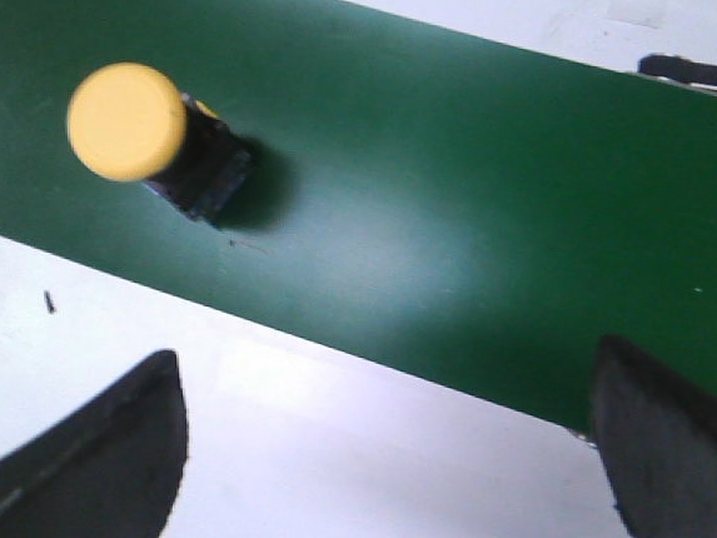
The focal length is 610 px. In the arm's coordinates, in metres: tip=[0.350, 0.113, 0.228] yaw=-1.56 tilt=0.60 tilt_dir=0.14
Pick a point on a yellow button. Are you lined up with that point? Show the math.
Yellow button: pixel (127, 115)
Going straight down, the gripper lands at: (427, 381)
Gap right in the picture ≈ -0.086 m
Gap up in the picture ≈ 0.083 m
Picture right, in the arm's axes = (cos(yaw), sin(yaw)) = (cos(-1.56), sin(-1.56)) = (0.011, -1.000)
Picture up, in the arm's axes = (-sin(yaw), cos(yaw)) = (1.000, 0.011)
Move = gap right · picture right + gap up · picture up = -0.086 · (0.011, -1.000) + 0.083 · (1.000, 0.011) = (0.082, 0.087) m
Target = tip + move = (0.350, 0.113) + (0.082, 0.087) = (0.432, 0.200) m
Length of the move = √(0.082² + 0.087²) = 0.120 m
Lined up (within 0.02 m)? 0.120 ≥ 0.02, so no
